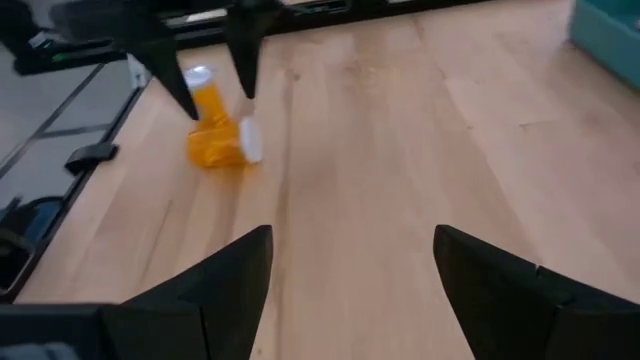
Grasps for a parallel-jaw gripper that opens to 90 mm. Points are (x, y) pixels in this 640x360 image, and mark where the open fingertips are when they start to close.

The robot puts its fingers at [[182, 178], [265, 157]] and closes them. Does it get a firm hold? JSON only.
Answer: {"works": false, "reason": "slips"}

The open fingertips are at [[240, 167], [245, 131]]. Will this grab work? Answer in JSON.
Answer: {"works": true}

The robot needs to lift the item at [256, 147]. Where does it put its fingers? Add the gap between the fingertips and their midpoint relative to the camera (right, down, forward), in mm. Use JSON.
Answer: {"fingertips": [[185, 158], [265, 139]], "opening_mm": 89, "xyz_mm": [-105, -35, 352]}

